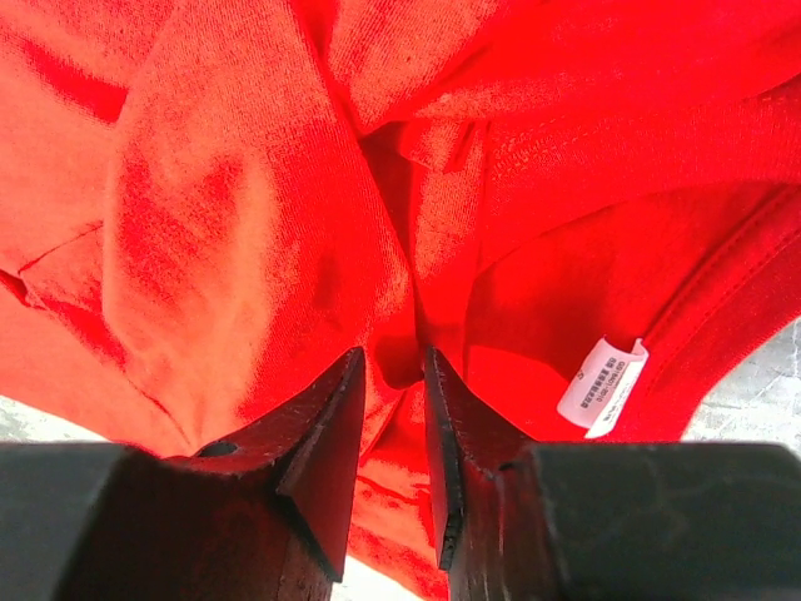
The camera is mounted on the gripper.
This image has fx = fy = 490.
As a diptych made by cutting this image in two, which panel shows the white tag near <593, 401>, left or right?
Right
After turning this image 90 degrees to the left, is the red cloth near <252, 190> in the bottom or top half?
Bottom
